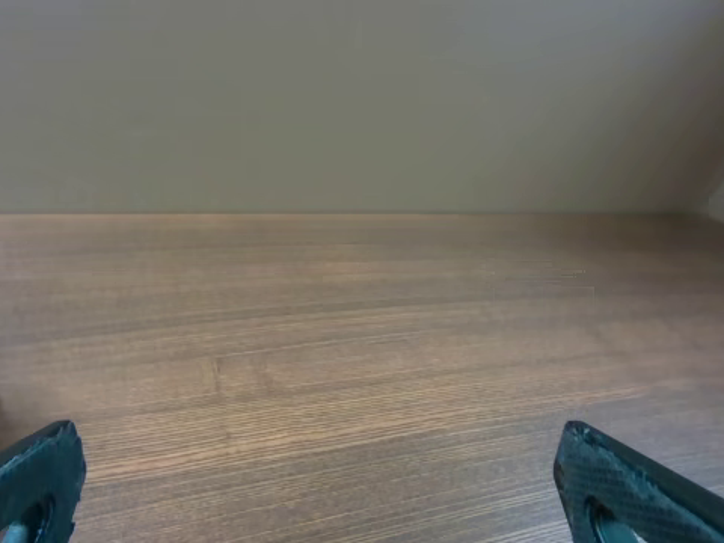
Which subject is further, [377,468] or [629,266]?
[629,266]

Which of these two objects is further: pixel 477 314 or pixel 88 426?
pixel 477 314

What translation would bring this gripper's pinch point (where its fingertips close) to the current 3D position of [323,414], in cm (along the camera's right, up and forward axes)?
(-1.9, -6.6, 24.6)

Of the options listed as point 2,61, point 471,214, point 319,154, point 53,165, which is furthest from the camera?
point 471,214

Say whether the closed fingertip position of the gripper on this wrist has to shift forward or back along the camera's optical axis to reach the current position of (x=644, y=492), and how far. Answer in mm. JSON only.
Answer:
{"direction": "back", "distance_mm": 21}

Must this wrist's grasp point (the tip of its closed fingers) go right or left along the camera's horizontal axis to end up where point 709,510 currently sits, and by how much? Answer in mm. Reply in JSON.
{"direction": "right", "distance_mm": 53}

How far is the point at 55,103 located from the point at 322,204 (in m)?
0.326

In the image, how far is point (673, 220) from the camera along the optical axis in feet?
2.919

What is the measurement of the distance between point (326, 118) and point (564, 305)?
347mm

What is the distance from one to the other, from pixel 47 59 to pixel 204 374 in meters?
0.358

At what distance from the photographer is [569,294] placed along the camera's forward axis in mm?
572

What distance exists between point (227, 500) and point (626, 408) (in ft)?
1.052

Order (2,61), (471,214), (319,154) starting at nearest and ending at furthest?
(2,61), (319,154), (471,214)

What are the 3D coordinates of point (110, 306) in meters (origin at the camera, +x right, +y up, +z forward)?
(-0.215, -0.030, 0.401)

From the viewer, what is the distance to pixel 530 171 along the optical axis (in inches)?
29.67

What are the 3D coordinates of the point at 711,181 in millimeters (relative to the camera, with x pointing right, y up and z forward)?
(619, 160, 915)

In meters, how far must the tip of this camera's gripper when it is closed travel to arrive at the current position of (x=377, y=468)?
0.233

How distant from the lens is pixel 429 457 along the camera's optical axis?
0.324 meters

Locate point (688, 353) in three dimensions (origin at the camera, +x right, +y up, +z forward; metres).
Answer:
(0.320, -0.081, 0.504)

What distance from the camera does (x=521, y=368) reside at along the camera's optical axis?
0.429 m

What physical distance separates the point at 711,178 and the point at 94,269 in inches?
39.40

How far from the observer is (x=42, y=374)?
32.2 centimetres

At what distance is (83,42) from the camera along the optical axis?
1.505ft

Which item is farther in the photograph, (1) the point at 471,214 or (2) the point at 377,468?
(1) the point at 471,214

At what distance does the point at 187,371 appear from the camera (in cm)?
35.2

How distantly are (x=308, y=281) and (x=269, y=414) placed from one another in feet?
0.615

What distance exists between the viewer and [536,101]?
69.2 cm
